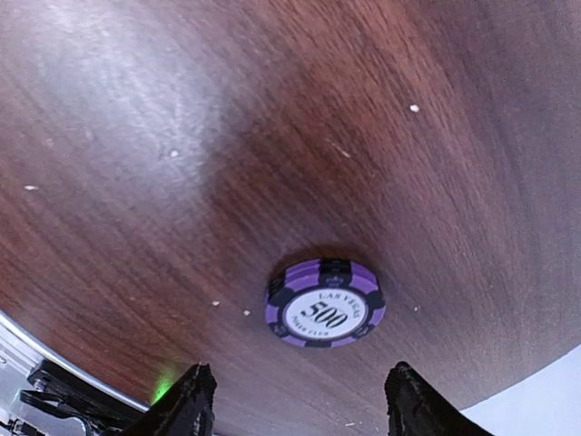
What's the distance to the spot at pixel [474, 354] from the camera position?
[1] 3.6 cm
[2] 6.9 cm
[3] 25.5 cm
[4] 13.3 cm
4
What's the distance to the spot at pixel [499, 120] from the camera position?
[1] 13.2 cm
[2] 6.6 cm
2
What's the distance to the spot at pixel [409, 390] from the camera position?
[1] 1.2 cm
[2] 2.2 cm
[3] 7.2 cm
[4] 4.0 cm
3
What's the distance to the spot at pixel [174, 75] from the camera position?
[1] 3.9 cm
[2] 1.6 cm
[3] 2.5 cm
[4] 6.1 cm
4
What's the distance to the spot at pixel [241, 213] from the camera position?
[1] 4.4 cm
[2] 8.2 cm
2
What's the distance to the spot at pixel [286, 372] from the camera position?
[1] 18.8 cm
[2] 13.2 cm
2
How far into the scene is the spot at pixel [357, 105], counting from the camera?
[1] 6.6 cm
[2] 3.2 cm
1
